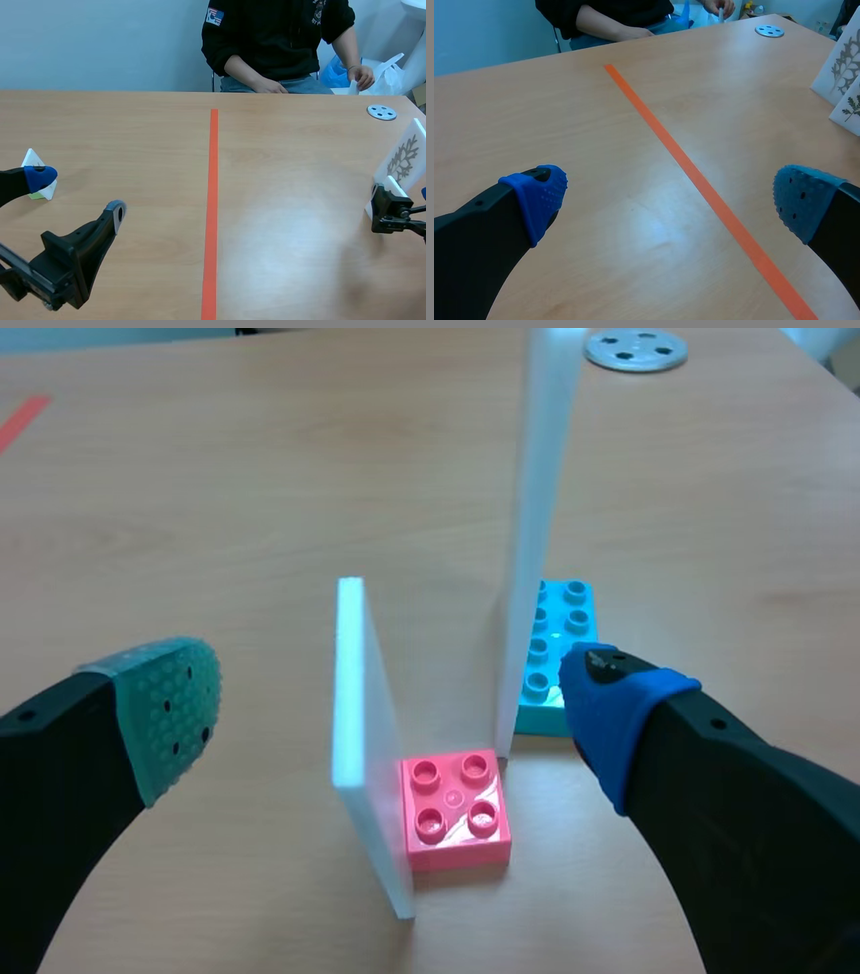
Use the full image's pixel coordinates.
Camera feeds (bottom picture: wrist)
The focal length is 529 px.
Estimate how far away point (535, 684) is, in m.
0.19
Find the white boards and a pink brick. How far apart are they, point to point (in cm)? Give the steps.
White boards: pixel (358, 733), depth: about 9.7 cm
Pink brick: pixel (456, 810), depth: about 16.5 cm
Gap in the image plane: about 4.0 cm
Depth gap = 16.5 - 9.7 = 6.8 cm
Total distance = sqrt(gap in the image plane^2 + depth gap^2) = sqrt(4.0^2 + 6.8^2) = 7.9 cm
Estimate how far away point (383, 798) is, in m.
0.12
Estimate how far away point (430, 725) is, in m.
0.21
